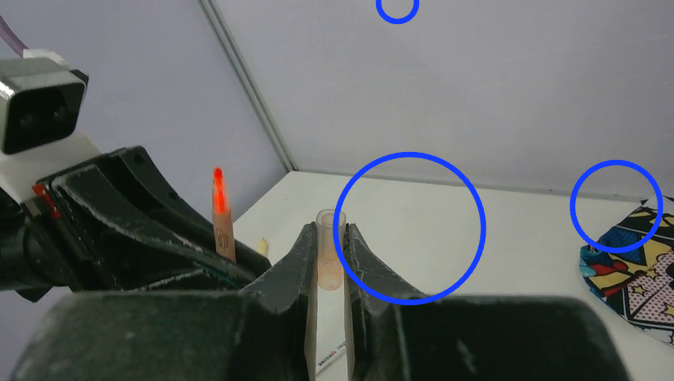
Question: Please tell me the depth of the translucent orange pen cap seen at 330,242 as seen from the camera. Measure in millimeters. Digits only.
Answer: 146

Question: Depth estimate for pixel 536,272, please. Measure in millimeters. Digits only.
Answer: 484

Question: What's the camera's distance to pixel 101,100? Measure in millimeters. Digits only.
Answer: 695

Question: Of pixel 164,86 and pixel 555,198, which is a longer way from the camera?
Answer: pixel 164,86

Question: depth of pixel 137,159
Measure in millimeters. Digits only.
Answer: 222

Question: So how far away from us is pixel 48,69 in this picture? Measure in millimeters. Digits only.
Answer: 179

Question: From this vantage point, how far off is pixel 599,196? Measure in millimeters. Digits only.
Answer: 576

